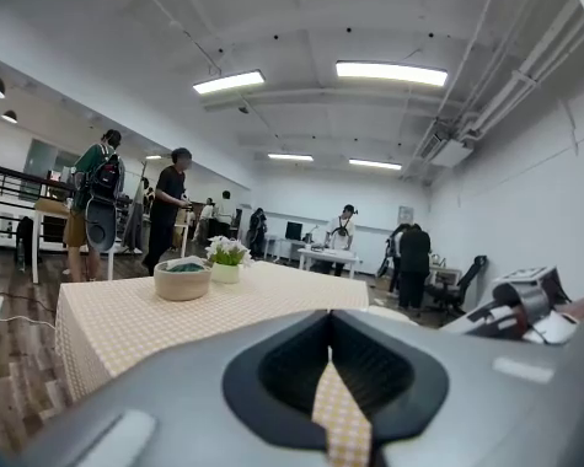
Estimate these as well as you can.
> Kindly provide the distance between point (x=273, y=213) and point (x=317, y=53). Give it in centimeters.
Roughly 416.9 cm.
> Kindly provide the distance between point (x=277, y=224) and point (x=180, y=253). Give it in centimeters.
Roughly 267.2 cm.
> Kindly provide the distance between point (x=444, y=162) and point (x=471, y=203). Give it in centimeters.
Roughly 102.2 cm.
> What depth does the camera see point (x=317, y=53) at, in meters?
Roughly 1.951 m.
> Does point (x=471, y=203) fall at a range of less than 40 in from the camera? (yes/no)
No.
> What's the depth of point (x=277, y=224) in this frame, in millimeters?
Roughly 5461 mm.
